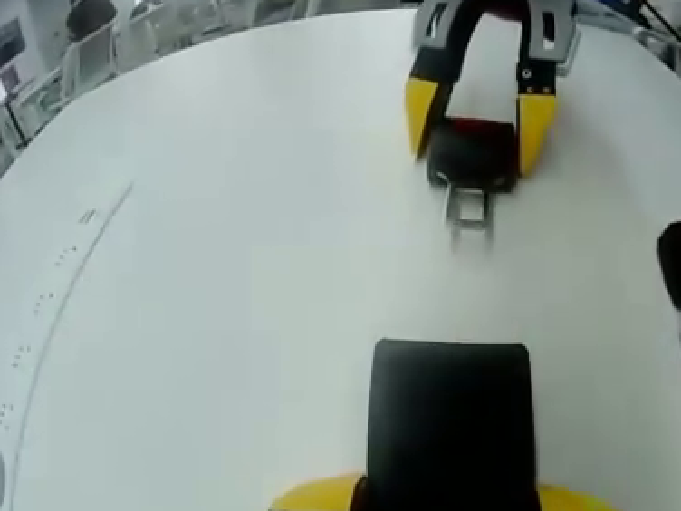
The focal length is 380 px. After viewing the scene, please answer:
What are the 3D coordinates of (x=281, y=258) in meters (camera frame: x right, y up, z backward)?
(-0.031, -0.001, -0.199)

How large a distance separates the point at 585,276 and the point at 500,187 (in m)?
0.07

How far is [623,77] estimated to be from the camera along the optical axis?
30.9 centimetres

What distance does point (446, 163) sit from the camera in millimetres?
199

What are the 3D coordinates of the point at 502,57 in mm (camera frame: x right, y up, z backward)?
(156, 220, -346)

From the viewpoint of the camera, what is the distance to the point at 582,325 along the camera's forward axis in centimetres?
14.0

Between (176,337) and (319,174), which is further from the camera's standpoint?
(319,174)

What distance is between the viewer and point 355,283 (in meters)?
0.18

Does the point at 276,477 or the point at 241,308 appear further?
the point at 241,308

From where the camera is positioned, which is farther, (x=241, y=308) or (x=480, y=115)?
(x=480, y=115)

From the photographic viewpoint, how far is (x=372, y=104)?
296mm

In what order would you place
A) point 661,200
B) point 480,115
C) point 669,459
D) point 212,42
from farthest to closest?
point 212,42 > point 480,115 > point 661,200 > point 669,459

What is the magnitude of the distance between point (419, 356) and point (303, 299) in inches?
3.13

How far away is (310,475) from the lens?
0.411 ft

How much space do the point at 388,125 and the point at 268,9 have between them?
7.998ft

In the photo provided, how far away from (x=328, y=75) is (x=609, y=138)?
0.26 m

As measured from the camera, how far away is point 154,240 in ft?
0.78

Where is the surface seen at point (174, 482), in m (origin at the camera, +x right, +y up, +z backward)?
(-0.077, -0.090, -0.132)

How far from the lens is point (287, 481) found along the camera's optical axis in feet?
0.41

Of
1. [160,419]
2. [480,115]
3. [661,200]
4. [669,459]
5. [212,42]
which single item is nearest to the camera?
[669,459]

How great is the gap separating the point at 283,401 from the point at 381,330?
0.05 metres

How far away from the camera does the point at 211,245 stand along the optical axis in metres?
0.22
